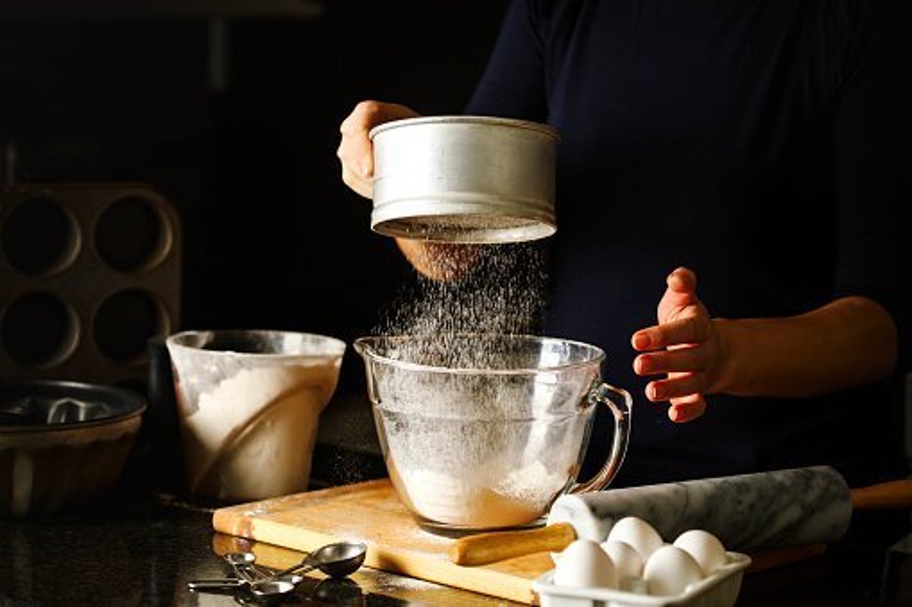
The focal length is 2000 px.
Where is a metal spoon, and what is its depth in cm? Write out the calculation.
Location: (248, 577)
Endpoints: (192, 581), (301, 579)
Size in pixels = sqrt((301 - 192)**2 + (581 - 579)**2) = 109 px
Physical size ~ 8.9 cm
Depth = focal length * physical size / size in pixels = 2000 * 8.9 / 109 = 163.3 cm
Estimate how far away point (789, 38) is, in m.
2.00
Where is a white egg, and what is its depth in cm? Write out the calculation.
Location: (585, 566)
Endpoints: (558, 563), (617, 573)
Size in pixels = sqrt((617 - 558)**2 + (573 - 563)**2) = 60 px
Physical size ~ 4.4 cm
Depth = focal length * physical size / size in pixels = 2000 * 4.4 / 60 = 146.7 cm
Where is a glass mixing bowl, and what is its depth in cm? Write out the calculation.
Location: (490, 425)
Endpoints: (375, 414), (626, 436)
Size in pixels = sqrt((626 - 375)**2 + (436 - 414)**2) = 252 px
Physical size ~ 21.6 cm
Depth = focal length * physical size / size in pixels = 2000 * 21.6 / 252 = 171.4 cm
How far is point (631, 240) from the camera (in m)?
2.07
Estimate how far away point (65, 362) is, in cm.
230.2
